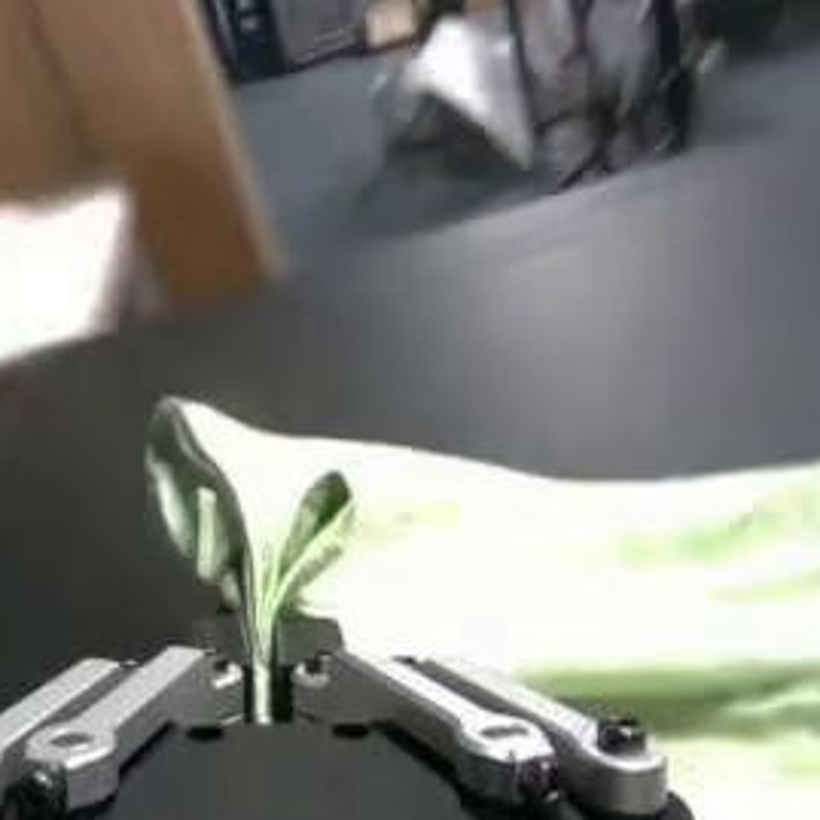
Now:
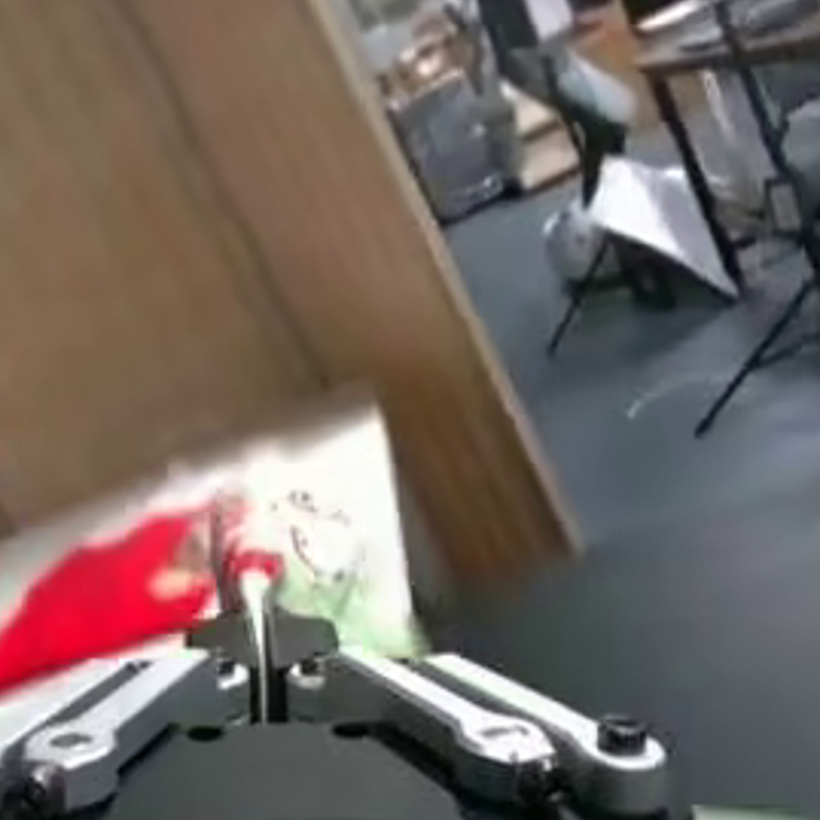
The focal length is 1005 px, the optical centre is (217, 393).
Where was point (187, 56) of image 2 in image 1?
out of view
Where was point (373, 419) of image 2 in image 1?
[115, 196]
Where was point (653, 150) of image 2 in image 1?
[488, 21]
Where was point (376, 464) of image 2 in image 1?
[102, 227]
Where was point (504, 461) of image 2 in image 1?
[240, 252]
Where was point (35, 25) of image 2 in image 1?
out of view
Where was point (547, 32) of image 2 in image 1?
out of view
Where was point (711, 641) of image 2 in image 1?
[304, 357]
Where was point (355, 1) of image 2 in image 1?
out of view
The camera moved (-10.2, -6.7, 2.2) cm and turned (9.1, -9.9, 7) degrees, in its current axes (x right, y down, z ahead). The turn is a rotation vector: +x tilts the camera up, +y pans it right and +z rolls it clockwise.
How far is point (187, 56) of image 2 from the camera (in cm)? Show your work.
Match in image 1: out of view, so can't triangulate
Depth by eye ≈ 122.9 cm
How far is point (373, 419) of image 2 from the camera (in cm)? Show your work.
Match in image 1: (115, 196)
Lens distortion: small
Corrected for the turn = (115, 196) rotated by (-9.1, 9.9, -7) degrees = (276, 362)
Parallax in x = 276 − 373 = -97 px
Pixels from centre = 276 − 217 = 59 px
Depth = (focal length × move right − pixels from centre × move ahead) / parallax = (1005 × (-10.2) − 59 × 2.2) / (-97) = (-10251 − 129.8) / (-97) = -10380.8 / (-97) = 107.0 cm
